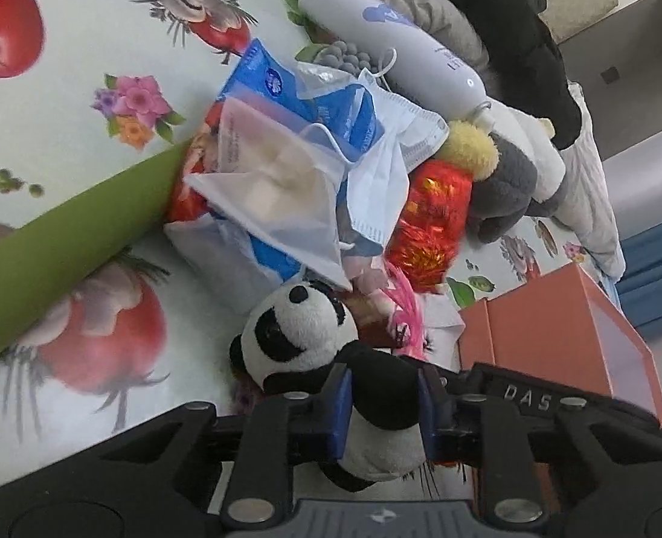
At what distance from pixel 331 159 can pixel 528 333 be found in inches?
8.77

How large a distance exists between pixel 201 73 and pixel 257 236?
163 millimetres

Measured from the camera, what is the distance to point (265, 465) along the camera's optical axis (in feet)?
0.244

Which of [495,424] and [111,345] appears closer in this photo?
[495,424]

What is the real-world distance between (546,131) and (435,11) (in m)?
0.208

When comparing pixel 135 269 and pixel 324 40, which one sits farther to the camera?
pixel 324 40

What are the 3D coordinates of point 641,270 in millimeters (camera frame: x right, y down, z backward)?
(1803, 4, -2201)

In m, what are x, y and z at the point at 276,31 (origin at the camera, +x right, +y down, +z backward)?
(-0.056, -0.221, -0.380)

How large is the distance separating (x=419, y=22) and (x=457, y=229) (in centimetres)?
30.7

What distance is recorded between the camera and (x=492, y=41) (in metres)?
0.536

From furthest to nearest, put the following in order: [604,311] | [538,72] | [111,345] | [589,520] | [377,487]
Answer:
[538,72], [604,311], [377,487], [111,345], [589,520]

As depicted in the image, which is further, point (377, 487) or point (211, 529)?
point (377, 487)

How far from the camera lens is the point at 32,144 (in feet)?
0.605

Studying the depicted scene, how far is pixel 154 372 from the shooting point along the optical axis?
193 millimetres

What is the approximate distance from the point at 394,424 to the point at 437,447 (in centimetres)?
8.7

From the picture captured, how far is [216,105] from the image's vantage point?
227mm

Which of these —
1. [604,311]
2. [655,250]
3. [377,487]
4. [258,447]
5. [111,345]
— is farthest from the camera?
[655,250]

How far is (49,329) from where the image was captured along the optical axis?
165 mm

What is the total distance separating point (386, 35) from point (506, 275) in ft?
1.039

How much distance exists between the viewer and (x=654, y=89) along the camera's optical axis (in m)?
1.674

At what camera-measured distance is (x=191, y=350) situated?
21.2cm

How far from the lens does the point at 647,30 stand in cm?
157.8

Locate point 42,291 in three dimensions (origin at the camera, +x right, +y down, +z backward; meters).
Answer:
(-0.115, 0.009, -0.153)
